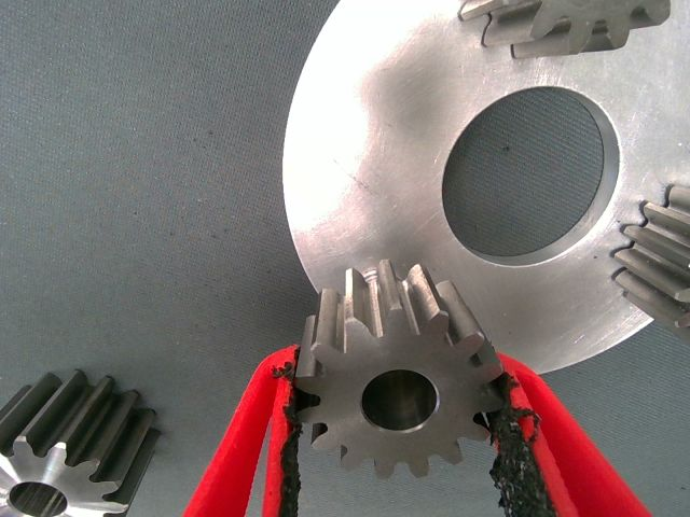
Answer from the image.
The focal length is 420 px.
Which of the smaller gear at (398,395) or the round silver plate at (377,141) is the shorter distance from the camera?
It looks like the smaller gear is nearer.

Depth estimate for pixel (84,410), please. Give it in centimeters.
The depth is 13.0 cm.

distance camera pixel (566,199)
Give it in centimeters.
The depth is 12.9 cm.

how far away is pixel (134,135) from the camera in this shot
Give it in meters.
It's roughly 0.114 m from the lens.

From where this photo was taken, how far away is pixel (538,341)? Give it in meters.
Roughly 0.141 m from the viewpoint.

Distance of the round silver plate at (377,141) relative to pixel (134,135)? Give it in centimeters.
Roughly 6.6 cm in a straight line.

